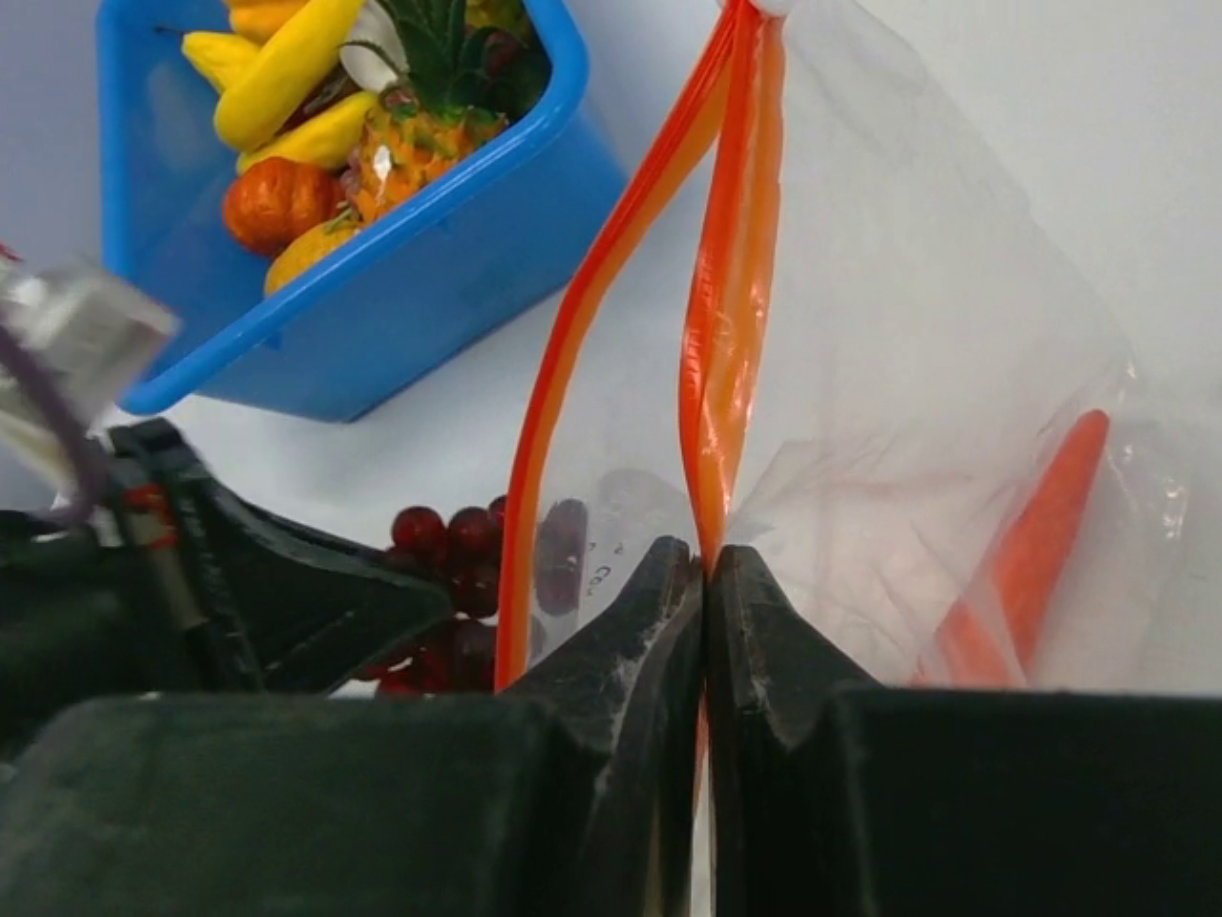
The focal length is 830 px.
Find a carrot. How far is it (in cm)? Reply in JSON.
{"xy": [986, 660], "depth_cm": 33.8}
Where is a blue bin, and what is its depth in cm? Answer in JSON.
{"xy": [312, 352], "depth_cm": 44.2}
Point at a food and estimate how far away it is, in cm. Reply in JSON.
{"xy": [283, 195], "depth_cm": 51.8}
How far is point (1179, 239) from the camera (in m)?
0.361
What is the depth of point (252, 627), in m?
0.270
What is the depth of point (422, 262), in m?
0.414
